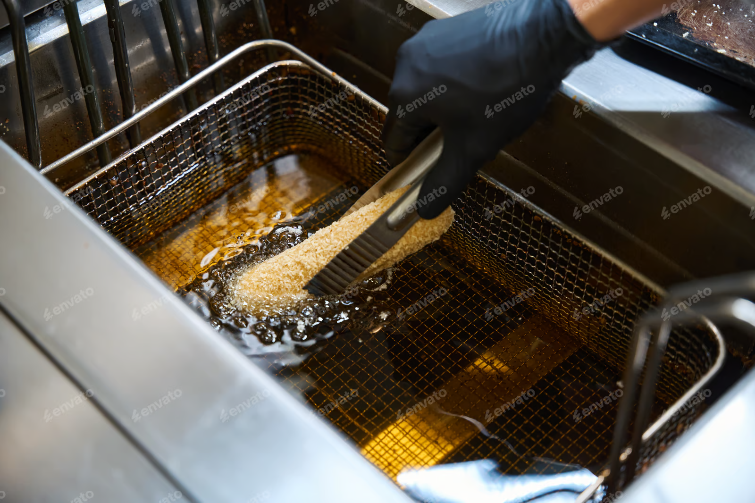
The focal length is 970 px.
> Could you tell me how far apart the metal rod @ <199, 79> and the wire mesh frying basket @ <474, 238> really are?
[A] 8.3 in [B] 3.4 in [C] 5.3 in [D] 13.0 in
A
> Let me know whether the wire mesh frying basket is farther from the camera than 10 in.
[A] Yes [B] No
A
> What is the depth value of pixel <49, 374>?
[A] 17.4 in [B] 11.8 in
A
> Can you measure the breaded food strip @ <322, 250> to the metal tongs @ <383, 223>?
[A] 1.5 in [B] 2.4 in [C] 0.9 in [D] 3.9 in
B
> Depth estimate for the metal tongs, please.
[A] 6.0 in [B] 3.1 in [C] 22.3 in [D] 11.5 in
C
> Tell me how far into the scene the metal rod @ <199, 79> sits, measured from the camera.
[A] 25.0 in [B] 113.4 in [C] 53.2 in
A
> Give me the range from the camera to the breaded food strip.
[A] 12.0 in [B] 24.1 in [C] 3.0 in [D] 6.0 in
B
